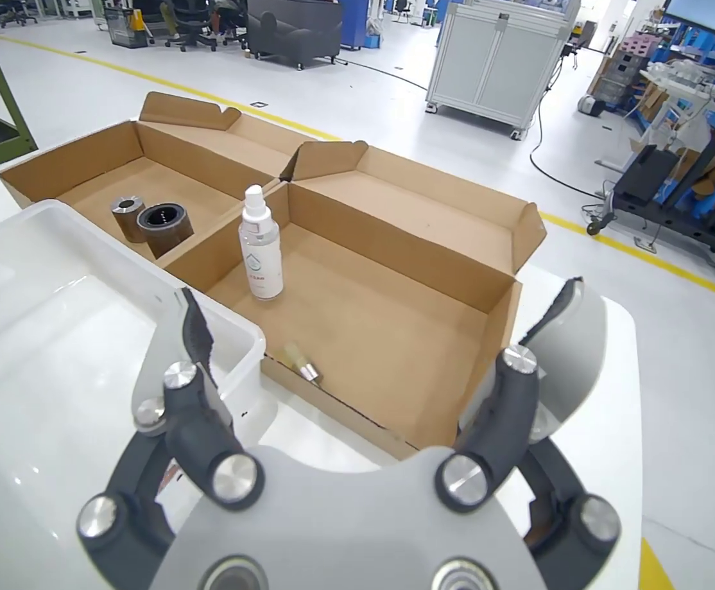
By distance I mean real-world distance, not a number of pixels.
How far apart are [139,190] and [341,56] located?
4.247 metres

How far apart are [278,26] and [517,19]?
7.743 ft

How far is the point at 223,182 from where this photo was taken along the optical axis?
18.54 inches

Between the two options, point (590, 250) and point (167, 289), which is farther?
point (590, 250)

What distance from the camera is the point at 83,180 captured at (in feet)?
1.525

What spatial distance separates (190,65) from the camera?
9.235 ft

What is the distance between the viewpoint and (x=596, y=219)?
5.150 ft

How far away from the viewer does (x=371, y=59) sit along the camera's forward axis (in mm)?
3642

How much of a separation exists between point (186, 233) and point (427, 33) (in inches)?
250.98

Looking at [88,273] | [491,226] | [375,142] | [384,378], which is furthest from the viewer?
[375,142]

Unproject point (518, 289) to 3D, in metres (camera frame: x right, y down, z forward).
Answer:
(0.172, -0.005, 0.324)

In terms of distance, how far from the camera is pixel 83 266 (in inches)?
14.06

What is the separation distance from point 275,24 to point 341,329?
381.8cm

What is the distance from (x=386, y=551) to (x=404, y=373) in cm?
28.1

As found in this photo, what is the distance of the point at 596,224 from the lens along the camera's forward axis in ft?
4.771

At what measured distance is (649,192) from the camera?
4.275 feet

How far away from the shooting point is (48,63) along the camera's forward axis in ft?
8.412

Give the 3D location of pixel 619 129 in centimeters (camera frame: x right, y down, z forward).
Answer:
(264.9, -165.7, 275.2)

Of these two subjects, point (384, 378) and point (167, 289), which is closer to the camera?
point (167, 289)

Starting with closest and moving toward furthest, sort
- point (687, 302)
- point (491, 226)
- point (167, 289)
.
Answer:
1. point (167, 289)
2. point (491, 226)
3. point (687, 302)

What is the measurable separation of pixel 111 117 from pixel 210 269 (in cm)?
246.1

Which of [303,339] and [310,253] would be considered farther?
[310,253]

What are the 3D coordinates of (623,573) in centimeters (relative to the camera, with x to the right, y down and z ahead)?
(21.3, 22.6, 23.0)
